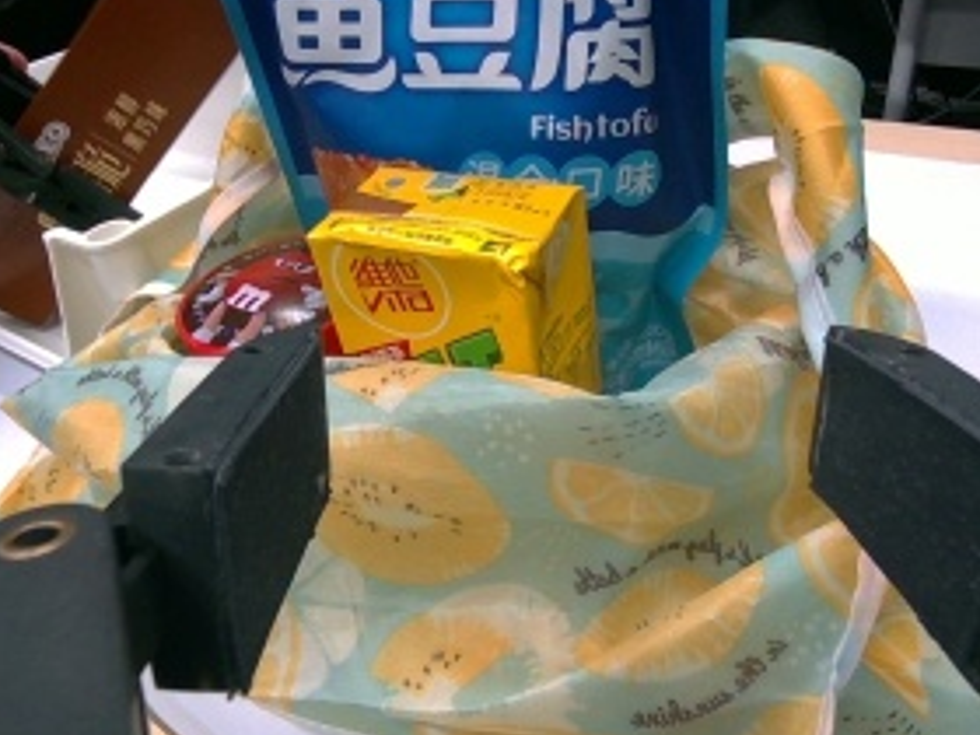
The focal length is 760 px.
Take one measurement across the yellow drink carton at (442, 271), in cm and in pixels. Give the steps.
Real span ≈ 7.4 cm
Edge pixels: (314, 259), (593, 287)
Span in pixels = √((593 − 314)² + (287 − 259)²) = 280 px
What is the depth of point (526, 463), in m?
0.149
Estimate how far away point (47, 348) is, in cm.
35.8
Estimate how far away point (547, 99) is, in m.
0.207
